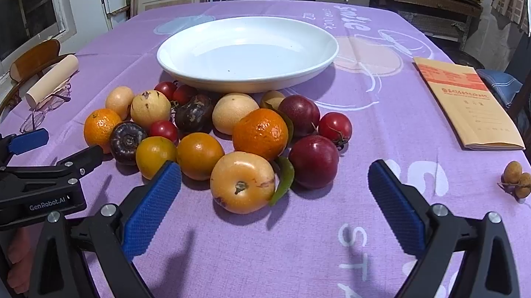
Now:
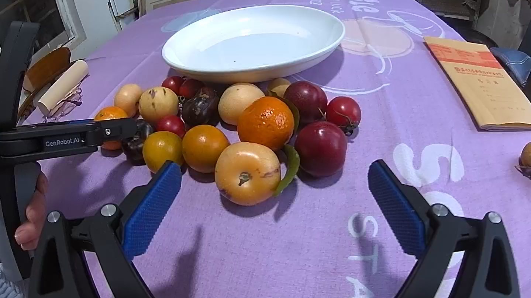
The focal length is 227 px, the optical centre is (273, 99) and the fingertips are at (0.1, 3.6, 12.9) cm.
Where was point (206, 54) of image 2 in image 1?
[201, 61]
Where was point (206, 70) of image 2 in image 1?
[201, 78]
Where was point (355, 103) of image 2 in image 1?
[346, 119]
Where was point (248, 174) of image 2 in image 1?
[244, 183]
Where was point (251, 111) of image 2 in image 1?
[247, 122]
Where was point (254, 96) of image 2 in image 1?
[249, 107]
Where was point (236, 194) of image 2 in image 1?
[231, 202]
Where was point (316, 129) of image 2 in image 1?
[311, 142]
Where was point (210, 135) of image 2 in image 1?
[206, 143]
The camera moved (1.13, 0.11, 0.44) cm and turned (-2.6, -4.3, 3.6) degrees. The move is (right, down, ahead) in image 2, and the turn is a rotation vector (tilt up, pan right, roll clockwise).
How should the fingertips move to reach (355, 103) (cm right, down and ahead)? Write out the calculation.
Match in image 1: (346, 119)
Lens distortion: small
Without the rotation = (346, 119) rotated by (2.6, 4.3, -3.6) degrees = (366, 104)
Disparity in x = 366 - 355 = 11 px
Pixels from centre = 366 - 273 = 93 px
Depth = (focal length * move right - pixels from centre * move ahead) / disparity = (227 * 1.13 - 93 * 0.44) / 11 = (256.51 - 40.92) / 11 = 215.59 / 11 = 19.6 cm
Right of the camera: about 7.4 cm
Down from the camera: about 0.3 cm
From the fingertips = (right, down, depth) - fingertips = (7.4, 0.3, 19.6) - (0.1, 3.6, 12.9) = (7.3, -3.3, 6.7) cm
Between the fingers? no
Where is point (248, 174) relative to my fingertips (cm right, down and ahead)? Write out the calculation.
Match in image 1: (244, 183)
Lens distortion: small
Without the rotation = (244, 183) rotated by (2.6, 4.3, -3.6) degrees = (266, 172)
Disparity in x = 266 - 248 = 18 px
Pixels from centre = 266 - 273 = -7 px
Depth = (focal length * move right - pixels from centre * move ahead) / disparity = (227 * 1.13 - (-7) * 0.44) / 18 = (256.51 - (-3.08)) / 18 = 259.59 / 18 = 14.4 cm
Right of the camera: about -1.7 cm
Down from the camera: about 5.0 cm
From the fingertips = (right, down, depth) - fingertips = (-1.7, 5.0, 14.4) - (0.1, 3.6, 12.9) = (-1.8, 1.4, 1.5) cm
Between the fingers? maybe
